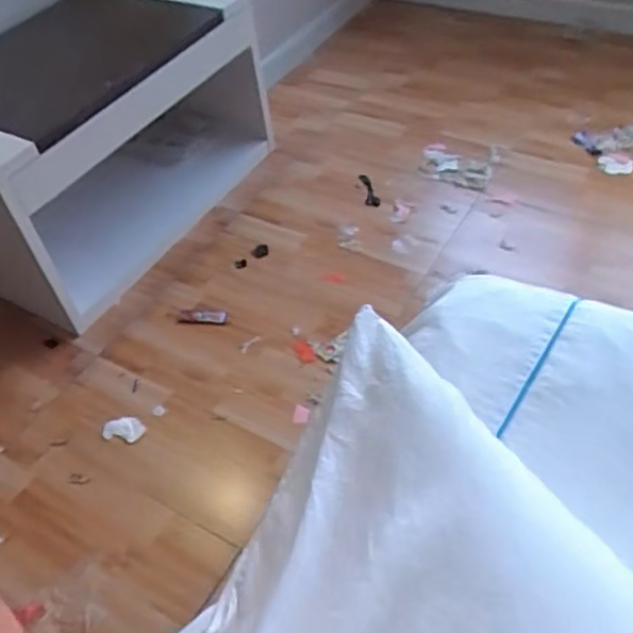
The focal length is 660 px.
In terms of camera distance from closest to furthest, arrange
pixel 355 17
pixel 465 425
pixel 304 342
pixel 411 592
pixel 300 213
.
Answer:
pixel 411 592 → pixel 465 425 → pixel 304 342 → pixel 300 213 → pixel 355 17

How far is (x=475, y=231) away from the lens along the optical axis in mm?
1698

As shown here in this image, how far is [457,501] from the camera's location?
0.463m

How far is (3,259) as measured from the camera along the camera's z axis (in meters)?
1.565

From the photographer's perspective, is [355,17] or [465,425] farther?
[355,17]

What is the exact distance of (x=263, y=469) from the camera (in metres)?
1.339

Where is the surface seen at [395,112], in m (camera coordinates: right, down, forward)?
(0.241, -0.625, 2.018)

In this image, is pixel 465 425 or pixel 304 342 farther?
pixel 304 342

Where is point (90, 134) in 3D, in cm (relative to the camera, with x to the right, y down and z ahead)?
(-46.0, -37.1, 135.1)

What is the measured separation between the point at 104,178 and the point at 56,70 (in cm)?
31.5

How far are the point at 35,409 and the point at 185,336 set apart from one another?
372 mm

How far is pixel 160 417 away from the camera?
4.765 ft

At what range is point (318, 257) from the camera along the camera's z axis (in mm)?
1728

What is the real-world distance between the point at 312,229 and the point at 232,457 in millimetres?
709

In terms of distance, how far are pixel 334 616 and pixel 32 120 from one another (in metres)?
1.308

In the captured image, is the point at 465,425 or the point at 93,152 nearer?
the point at 465,425

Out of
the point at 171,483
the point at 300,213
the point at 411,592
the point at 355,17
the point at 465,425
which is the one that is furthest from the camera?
the point at 355,17

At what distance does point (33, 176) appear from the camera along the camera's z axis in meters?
1.373

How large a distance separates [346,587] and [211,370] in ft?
3.749

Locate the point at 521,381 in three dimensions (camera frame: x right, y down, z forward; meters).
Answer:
(0.241, 0.076, 0.776)

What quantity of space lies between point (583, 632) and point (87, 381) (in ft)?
4.305

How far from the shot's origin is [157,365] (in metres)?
1.563

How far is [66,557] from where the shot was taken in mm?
1289
